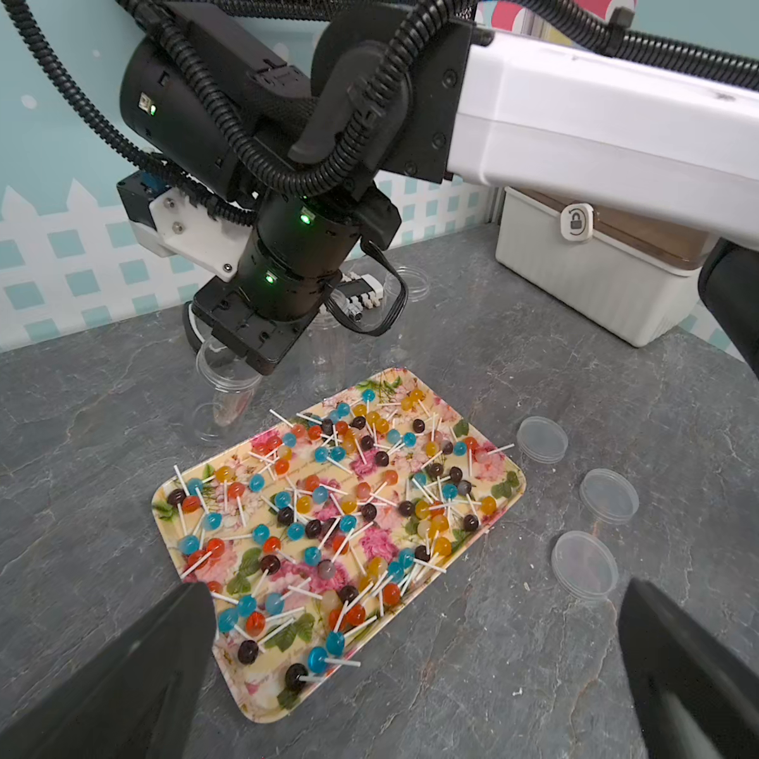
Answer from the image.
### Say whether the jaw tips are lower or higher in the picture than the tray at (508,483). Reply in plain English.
The jaw tips are lower in the picture.

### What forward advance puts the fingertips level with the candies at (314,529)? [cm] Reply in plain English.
Around 20.5 cm forward.

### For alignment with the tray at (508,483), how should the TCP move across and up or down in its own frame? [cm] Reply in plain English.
Aligning the claw with the tray at (508,483) in the gripper's frame takes 9.8 cm right and 20.2 cm down.

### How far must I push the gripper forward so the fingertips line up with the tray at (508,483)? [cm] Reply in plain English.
About 27.0 cm along the axis.

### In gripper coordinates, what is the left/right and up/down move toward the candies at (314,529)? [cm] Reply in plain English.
The gripper should go 8.4 cm left and 19.4 cm down.

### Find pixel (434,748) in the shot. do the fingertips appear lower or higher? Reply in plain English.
In the shot, the fingertips appear higher than pixel (434,748).

